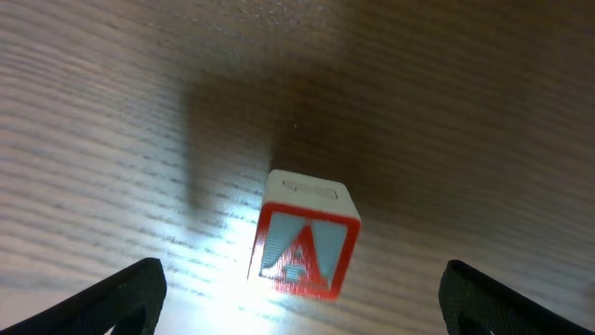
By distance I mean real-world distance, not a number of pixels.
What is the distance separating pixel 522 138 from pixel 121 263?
167mm

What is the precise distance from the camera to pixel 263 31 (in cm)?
10.0

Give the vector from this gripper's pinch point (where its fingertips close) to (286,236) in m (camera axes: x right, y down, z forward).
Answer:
(-0.003, -0.014, -0.008)

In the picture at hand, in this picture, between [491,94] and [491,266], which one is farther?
[491,266]

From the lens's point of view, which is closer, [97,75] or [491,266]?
[97,75]

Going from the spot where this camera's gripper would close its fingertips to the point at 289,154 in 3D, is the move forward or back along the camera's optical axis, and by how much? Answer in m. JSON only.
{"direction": "forward", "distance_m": 0.017}

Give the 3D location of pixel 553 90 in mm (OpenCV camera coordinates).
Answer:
(93, -28, 109)

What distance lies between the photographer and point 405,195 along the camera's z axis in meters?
0.119

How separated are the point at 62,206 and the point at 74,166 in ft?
0.059

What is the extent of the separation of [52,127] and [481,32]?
154 mm

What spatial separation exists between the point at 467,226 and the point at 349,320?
0.216 feet

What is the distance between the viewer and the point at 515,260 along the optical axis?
0.425 feet

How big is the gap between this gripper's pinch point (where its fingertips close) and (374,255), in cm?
4.5

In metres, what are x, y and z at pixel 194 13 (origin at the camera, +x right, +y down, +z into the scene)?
(-0.034, -0.051, 0.098)

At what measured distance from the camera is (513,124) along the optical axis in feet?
0.368

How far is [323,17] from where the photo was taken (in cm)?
10.0

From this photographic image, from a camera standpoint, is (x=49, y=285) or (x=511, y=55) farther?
(x=49, y=285)

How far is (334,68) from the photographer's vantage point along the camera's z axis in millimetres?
105

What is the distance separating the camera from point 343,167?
11.5 centimetres

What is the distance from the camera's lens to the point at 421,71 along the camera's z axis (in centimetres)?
10.6

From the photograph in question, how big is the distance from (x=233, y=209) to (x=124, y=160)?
4.4cm

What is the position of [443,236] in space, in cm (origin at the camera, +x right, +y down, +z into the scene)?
(6.0, 2.9, 12.5)

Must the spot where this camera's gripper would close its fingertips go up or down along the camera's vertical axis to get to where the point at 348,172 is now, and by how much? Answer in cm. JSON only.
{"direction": "up", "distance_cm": 3.2}

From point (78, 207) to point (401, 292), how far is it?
5.42 inches

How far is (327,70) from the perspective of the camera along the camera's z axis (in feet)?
0.343
